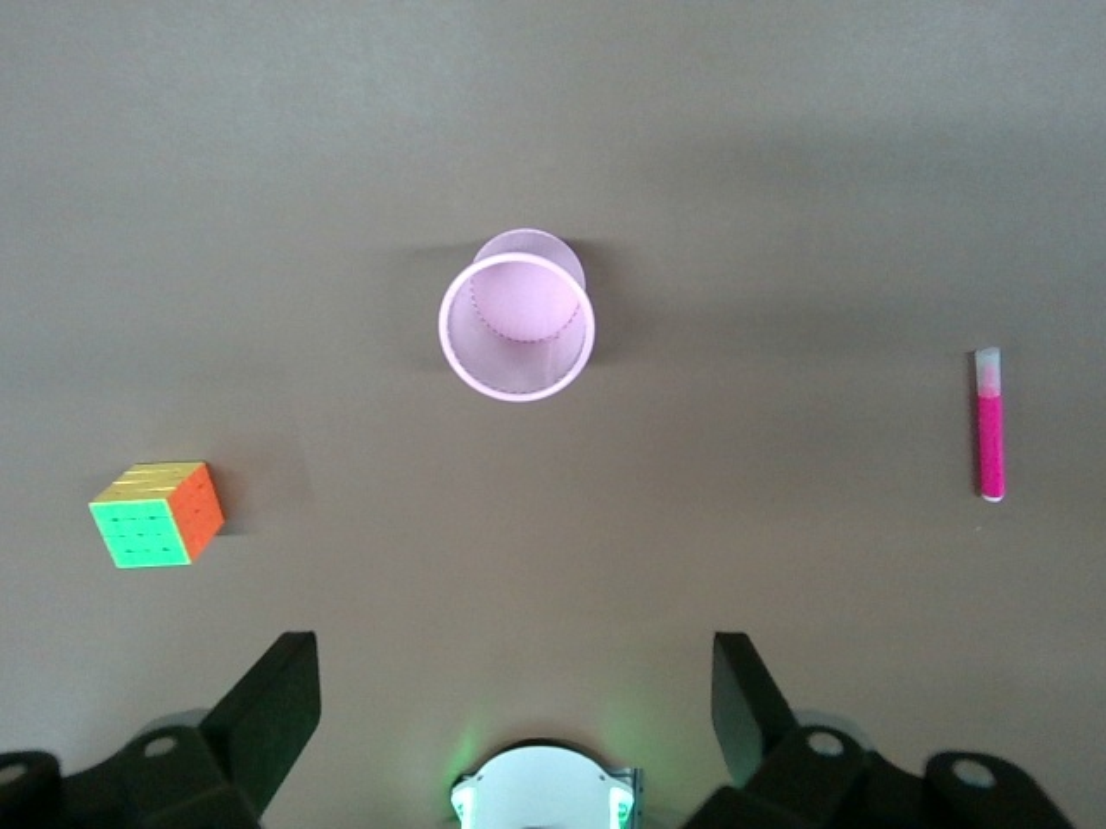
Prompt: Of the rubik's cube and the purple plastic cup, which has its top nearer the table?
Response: The rubik's cube

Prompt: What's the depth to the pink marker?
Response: Roughly 19.3 in

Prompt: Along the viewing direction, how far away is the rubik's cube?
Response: Roughly 19.4 in

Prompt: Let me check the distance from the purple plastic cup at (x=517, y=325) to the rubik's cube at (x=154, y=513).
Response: Roughly 11.9 in

